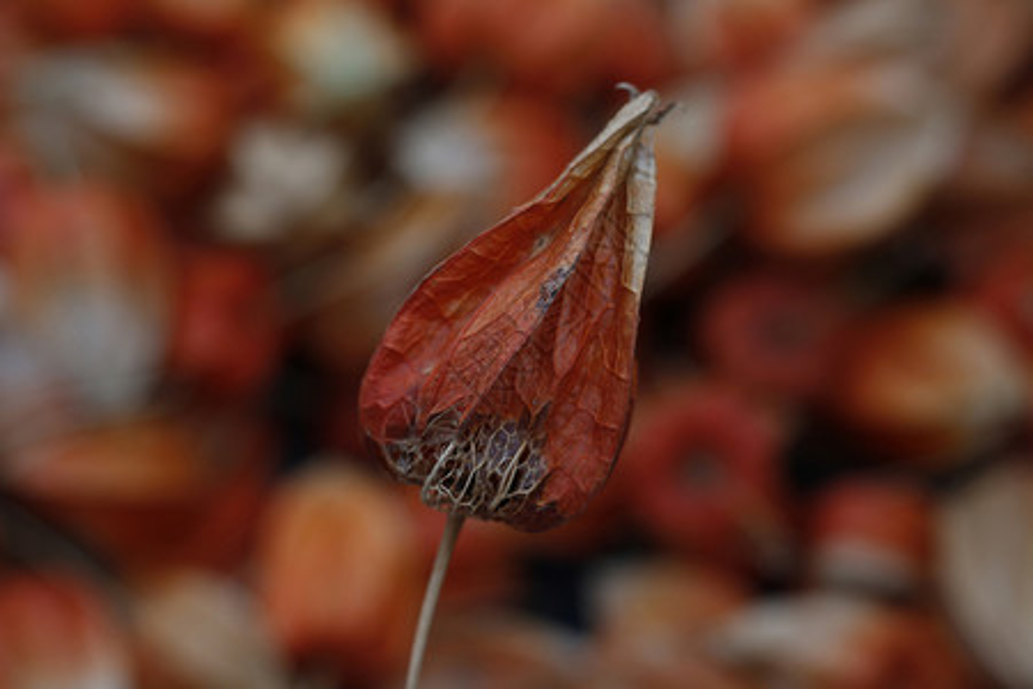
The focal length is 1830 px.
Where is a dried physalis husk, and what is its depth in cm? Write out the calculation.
Location: (526, 345)
Edges: (439, 506), (655, 97)
Apparent size = sqrt((655 - 439)^2 + (506 - 97)^2) = 463 px
Actual size ≈ 5.0 cm
Distance = focal length * actual size / apparent size = 1830 * 5.0 / 463 = 19.8 cm
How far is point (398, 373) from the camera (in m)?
0.20
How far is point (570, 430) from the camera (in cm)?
19.9
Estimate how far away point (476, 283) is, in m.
0.20
